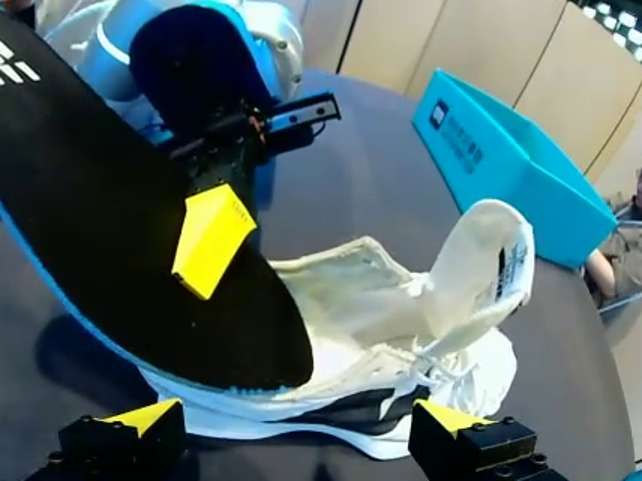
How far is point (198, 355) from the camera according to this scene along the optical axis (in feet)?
0.322

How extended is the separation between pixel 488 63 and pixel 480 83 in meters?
0.171

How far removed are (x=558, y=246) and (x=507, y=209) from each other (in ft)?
1.426

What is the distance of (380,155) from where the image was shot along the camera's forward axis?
493 millimetres

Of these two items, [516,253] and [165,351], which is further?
[516,253]

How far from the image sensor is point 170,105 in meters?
0.155

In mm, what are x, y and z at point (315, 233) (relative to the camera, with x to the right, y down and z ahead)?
(-5, -8, 327)

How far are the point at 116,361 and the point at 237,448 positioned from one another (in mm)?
109

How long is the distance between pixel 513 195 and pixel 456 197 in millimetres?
111

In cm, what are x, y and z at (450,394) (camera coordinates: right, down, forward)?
(8.6, 9.5, 17.3)

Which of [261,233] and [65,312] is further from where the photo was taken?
[261,233]

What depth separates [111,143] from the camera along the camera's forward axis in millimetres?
89

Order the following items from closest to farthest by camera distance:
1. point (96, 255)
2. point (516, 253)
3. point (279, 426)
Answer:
point (96, 255) < point (516, 253) < point (279, 426)

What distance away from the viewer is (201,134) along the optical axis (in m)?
0.159

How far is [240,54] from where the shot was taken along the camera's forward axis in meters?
0.143

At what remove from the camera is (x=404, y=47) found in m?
1.705

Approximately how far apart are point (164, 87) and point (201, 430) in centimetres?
20.8

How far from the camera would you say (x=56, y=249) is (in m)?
0.061

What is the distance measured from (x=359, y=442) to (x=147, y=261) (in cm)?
17.7

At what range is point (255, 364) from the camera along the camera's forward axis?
12.6 cm

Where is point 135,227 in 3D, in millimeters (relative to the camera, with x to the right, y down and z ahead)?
(-59, -6, 90)

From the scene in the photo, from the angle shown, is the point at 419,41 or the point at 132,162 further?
the point at 419,41

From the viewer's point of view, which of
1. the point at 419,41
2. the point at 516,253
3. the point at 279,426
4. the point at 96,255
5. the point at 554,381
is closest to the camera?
the point at 96,255
